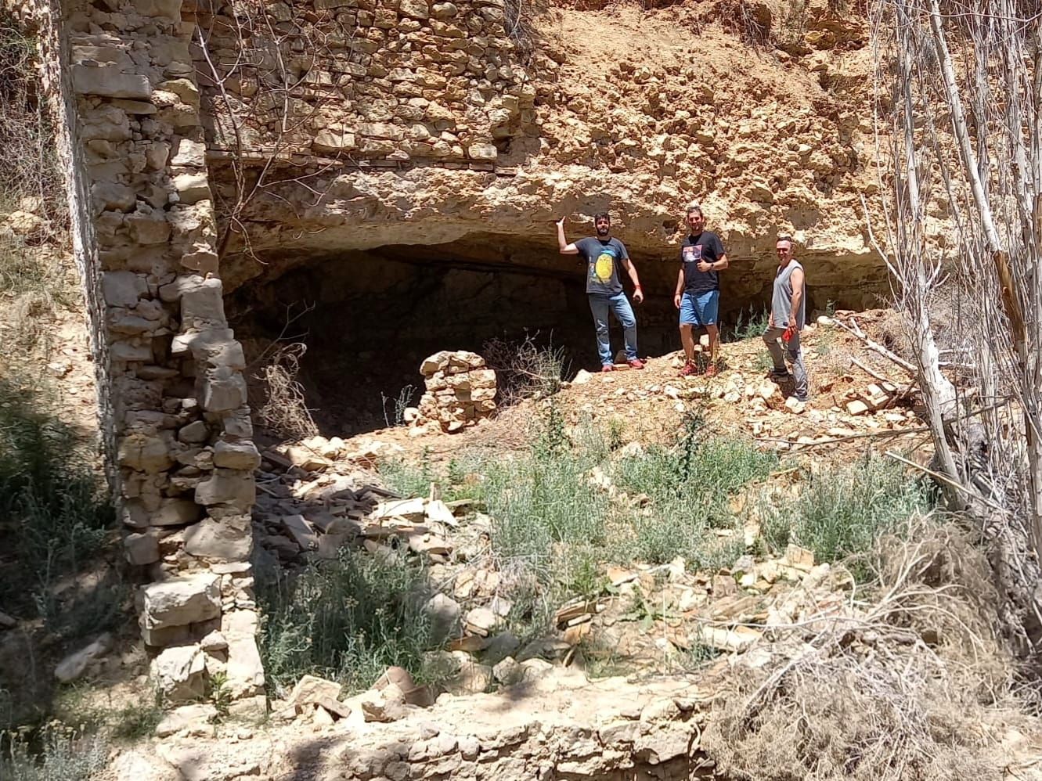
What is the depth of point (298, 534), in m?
4.527
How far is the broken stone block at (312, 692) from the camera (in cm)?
329.9
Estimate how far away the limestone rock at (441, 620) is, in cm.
391.2
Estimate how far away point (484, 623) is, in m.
3.959
